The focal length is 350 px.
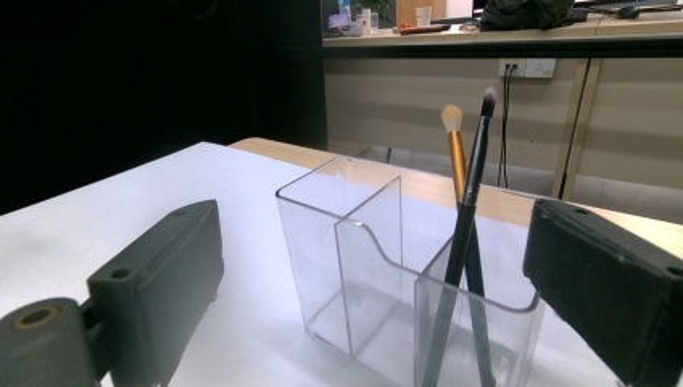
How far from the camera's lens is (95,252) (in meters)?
0.339

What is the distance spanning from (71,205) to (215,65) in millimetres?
1186

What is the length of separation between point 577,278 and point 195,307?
0.279ft

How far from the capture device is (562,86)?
1181 mm

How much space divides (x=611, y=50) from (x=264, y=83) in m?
1.185

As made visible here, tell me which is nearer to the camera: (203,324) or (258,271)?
(203,324)

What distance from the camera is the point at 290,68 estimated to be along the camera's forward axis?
1.370 metres

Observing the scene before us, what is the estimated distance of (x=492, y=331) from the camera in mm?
130

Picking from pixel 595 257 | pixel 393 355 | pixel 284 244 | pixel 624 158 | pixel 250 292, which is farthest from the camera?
pixel 624 158

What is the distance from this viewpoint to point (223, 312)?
9.89 inches

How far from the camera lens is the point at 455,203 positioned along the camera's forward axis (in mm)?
188

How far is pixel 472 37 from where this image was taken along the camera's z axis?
1.222 metres

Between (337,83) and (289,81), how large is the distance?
38.4cm

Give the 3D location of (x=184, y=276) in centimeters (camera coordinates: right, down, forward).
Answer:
(-3.2, 1.7, 7.2)

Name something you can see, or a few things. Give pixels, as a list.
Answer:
- clear organizer (366, 266)

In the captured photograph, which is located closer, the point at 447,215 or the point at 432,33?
the point at 447,215

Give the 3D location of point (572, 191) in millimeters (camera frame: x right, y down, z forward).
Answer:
(887, -7, 1332)

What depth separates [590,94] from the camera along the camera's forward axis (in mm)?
1147
